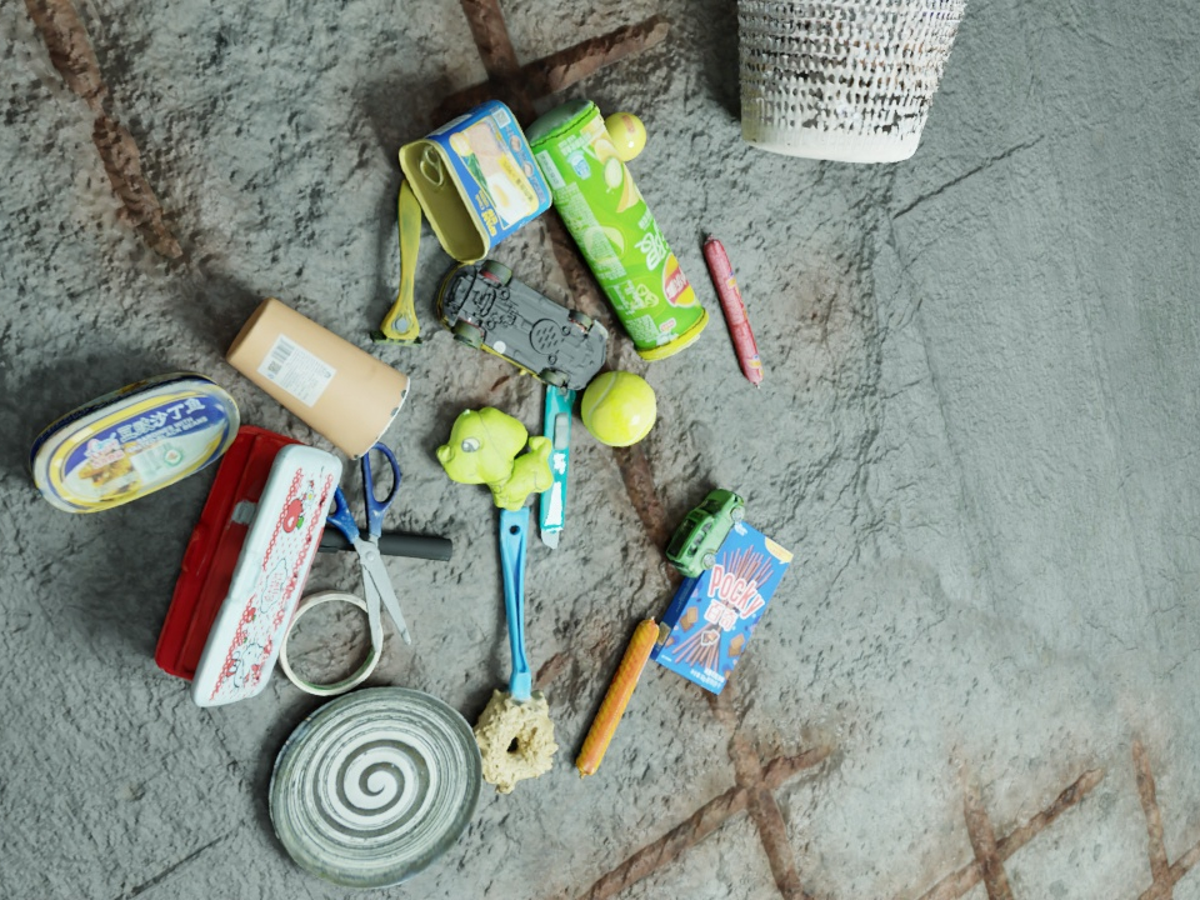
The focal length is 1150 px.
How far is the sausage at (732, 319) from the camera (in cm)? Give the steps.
Endpoints: (709, 234), (758, 383)
Actual size ~ 14.5 cm
Size in the image = sqrt((758 - 709)**2 + (383 - 234)**2) = 157 px
Distance = focal length * actual size / size in the image = 1150 * 14.5 / 157 = 106.2 cm
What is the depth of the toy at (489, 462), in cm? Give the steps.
Endpoints: (450, 429), (549, 488)
Actual size ~ 9.7 cm
Size in the image = sqrt((549 - 450)**2 + (488 - 429)**2) = 115 px
Distance = focal length * actual size / size in the image = 1150 * 9.7 / 115 = 97.0 cm
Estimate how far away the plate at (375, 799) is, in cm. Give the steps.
Endpoints: (269, 783), (482, 783)
Actual size ~ 17.8 cm
Size in the image = 482 - 269 = 213 px
Distance = focal length * actual size / size in the image = 1150 * 17.8 / 213 = 96.1 cm
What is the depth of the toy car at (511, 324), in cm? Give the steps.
Endpoints: (441, 282), (604, 364)
Actual size ~ 15.1 cm
Size in the image = sqrt((604 - 441)**2 + (364 - 282)**2) = 182 px
Distance = focal length * actual size / size in the image = 1150 * 15.1 / 182 = 95.4 cm
